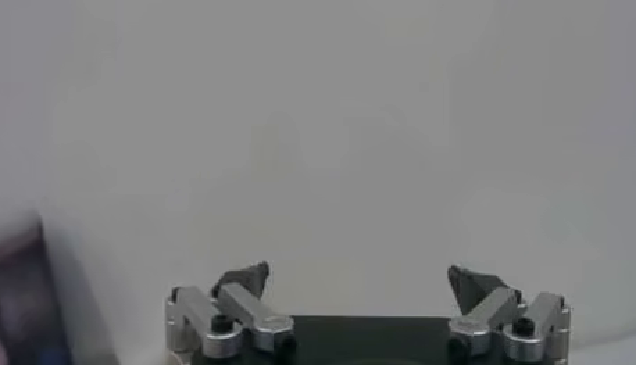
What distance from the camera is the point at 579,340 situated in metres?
0.550

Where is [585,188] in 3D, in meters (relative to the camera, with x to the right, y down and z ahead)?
(0.323, 0.007, 0.535)

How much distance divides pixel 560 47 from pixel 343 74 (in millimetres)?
269

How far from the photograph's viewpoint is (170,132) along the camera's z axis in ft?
2.330

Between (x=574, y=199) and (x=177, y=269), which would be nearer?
(x=574, y=199)

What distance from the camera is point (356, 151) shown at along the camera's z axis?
0.621m

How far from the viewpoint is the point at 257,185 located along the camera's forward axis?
0.674 meters

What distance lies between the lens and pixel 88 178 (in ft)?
2.529

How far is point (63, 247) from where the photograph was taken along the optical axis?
80.5 centimetres

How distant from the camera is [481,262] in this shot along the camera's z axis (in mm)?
584

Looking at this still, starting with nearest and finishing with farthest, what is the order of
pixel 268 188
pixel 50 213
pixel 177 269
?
1. pixel 268 188
2. pixel 177 269
3. pixel 50 213

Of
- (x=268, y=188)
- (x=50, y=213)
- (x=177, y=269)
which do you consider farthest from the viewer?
(x=50, y=213)

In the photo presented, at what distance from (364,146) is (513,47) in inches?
8.77

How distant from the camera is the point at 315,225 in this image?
0.652 meters

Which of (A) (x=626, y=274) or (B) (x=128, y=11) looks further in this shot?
(B) (x=128, y=11)

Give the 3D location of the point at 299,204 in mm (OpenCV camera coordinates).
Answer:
(-26, 31, 656)

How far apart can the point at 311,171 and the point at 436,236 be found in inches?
7.54

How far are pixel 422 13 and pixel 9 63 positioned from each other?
679mm

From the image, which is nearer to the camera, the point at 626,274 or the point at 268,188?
the point at 626,274

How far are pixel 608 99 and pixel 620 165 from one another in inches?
3.14

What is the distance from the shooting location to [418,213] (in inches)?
23.75

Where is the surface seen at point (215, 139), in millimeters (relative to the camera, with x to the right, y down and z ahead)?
(-150, -64, 687)

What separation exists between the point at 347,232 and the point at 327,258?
1.97 inches
